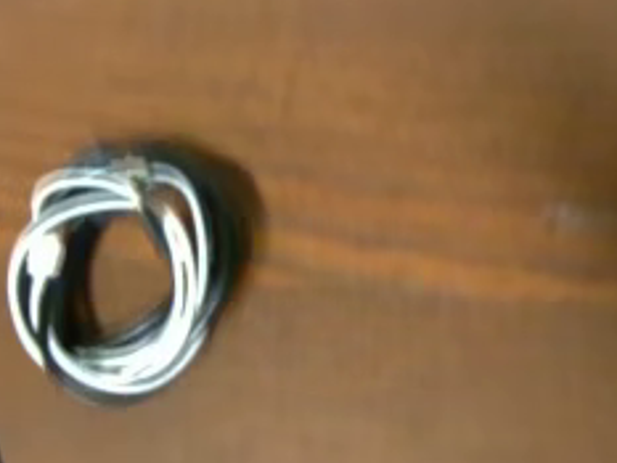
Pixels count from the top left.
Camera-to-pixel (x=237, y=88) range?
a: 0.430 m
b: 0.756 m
a
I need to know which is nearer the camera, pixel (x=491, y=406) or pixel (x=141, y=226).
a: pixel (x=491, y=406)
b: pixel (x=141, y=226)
a
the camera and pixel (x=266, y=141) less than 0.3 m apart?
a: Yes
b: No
b
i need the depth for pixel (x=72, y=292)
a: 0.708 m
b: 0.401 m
b
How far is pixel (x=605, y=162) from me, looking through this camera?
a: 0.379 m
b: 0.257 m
a
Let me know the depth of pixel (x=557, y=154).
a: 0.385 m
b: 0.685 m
a
